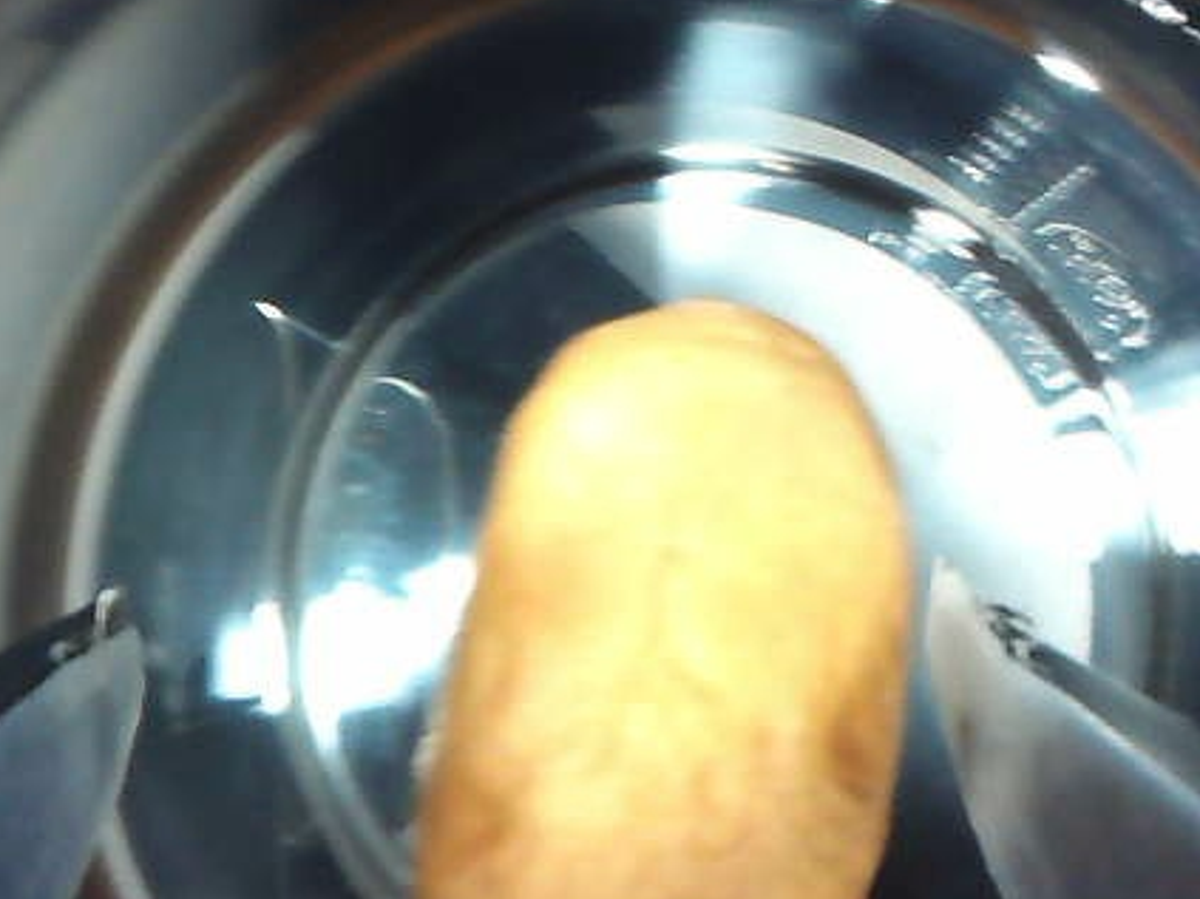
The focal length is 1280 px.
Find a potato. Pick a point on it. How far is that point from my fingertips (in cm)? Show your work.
Where the fingertips would meet: at (543, 628), depth ≈ 13.4 cm
Potato: at (665, 656), depth ≈ 12.7 cm
Ahead = object depth - fingertip depth = 12.7 - 13.4 = -0.7 cm
Right of the fingertips ≈ 1.2 cm
Down from the fingertips ≈ 0.1 cm
Total distance = √(ahead² + right² + down²) = √((-0.7)² + 1.2² + 0.1²) = 1.4 cm
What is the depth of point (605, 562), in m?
0.130
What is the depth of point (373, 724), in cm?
20.5
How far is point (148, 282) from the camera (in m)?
0.178
